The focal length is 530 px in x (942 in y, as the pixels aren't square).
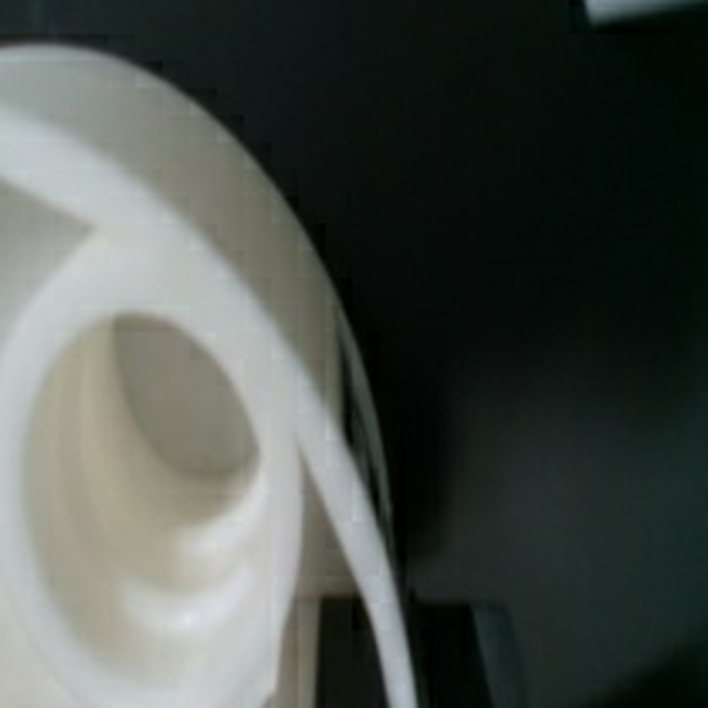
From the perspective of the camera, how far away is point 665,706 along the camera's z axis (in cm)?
10.8

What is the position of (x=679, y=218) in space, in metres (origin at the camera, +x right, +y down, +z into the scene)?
(0.053, -0.012, 0.087)

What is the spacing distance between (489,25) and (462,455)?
40mm

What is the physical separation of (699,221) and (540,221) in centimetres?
2.6

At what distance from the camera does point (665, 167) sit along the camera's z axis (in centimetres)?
8.5

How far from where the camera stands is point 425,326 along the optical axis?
89mm

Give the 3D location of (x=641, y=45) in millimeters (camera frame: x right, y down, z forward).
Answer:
(44, -26, 81)

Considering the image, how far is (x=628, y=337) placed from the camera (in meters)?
0.091

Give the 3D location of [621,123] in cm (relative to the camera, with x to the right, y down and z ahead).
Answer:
(4.2, -2.0, 8.3)

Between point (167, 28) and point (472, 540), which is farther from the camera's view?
point (472, 540)

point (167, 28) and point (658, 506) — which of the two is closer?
point (167, 28)

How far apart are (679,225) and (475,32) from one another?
0.039 m

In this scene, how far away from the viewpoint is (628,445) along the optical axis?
95 mm

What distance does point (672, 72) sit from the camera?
8.2cm

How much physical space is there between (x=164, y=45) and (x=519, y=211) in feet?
0.184

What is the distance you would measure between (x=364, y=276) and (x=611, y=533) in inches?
2.13

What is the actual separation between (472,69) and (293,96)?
0.089ft

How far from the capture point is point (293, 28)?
7.8cm

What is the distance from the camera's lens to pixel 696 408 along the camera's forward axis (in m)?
0.094

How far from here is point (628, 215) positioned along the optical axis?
0.086 metres
